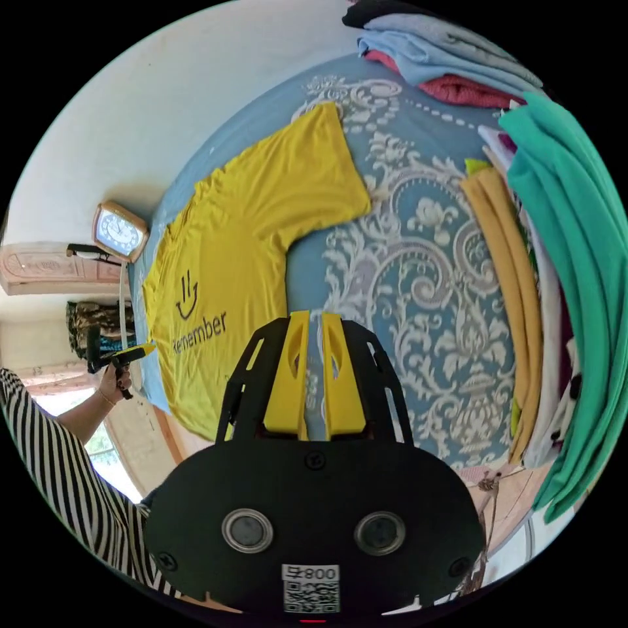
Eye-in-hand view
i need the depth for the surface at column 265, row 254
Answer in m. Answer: 0.26 meters
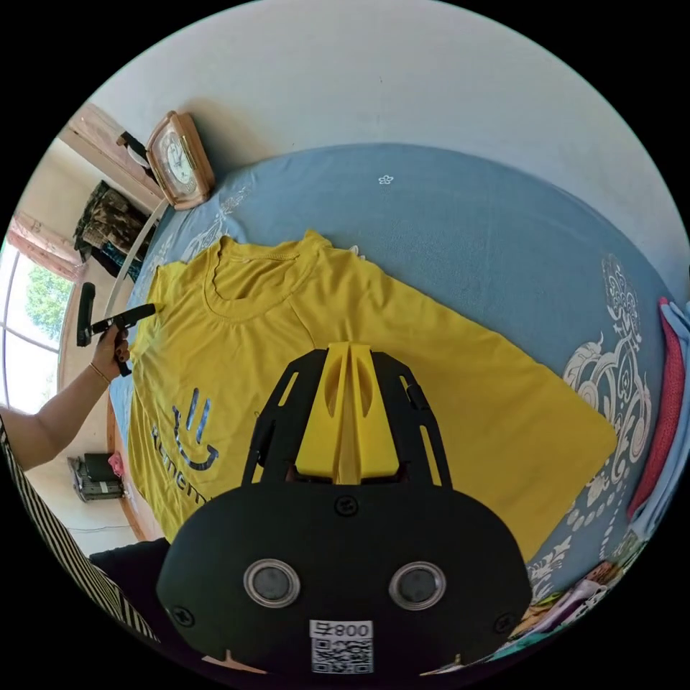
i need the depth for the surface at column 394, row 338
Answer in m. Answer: 0.17 meters
